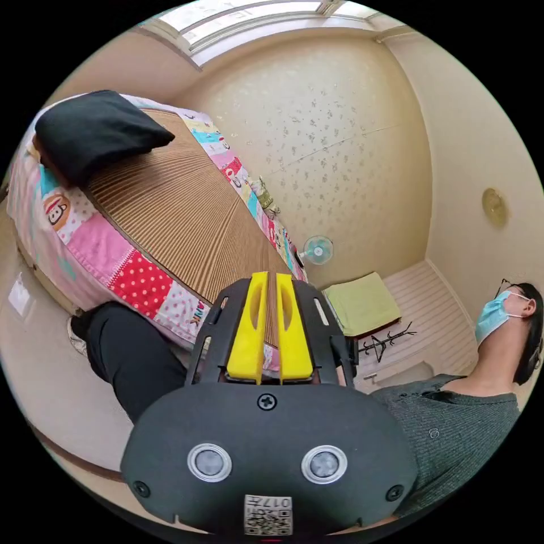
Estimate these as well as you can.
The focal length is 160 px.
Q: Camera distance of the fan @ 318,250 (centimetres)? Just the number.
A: 203.4
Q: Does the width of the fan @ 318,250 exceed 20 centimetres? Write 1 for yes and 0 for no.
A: 1
